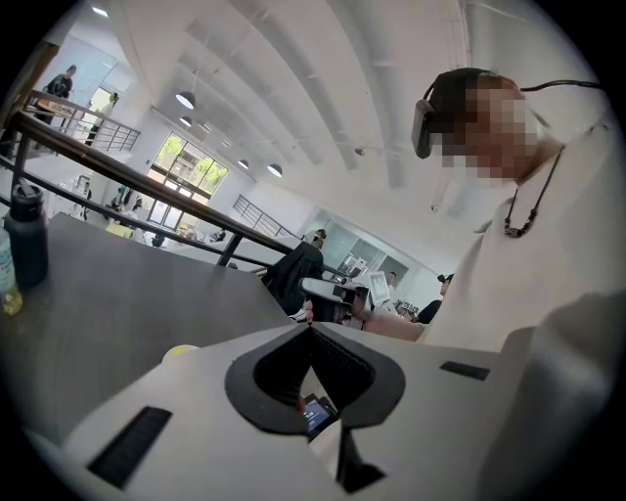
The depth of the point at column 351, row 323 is 26 cm.
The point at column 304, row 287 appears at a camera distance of 25 cm.
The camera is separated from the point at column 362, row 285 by 29 cm.
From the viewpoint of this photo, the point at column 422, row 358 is 5 cm away.
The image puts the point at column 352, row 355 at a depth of 6 cm.
